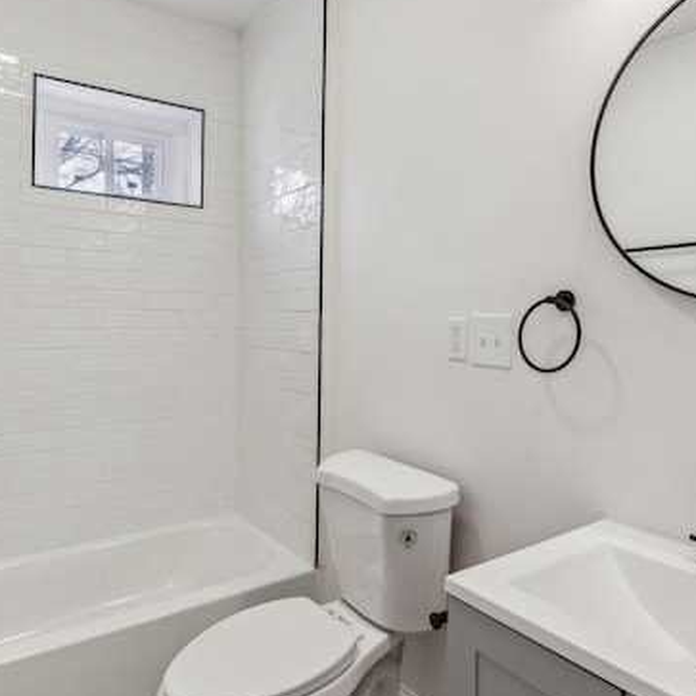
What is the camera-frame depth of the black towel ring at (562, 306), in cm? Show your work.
Opposite edges: (549, 294), (549, 374)
Physical size across the view: about 18.1 cm
Size in the image = 374 - 294 = 80 px
Focal length: about 570 px
Depth = focal length * physical size / size in the image = 570 * 18.1 / 80 = 129.0 cm
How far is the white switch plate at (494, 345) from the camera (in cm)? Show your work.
Opposite edges: (491, 314), (491, 368)
Physical size across the view: about 13.8 cm
Size in the image = 368 - 314 = 54 px
Depth = focal length * physical size / size in the image = 570 * 13.8 / 54 = 145.7 cm
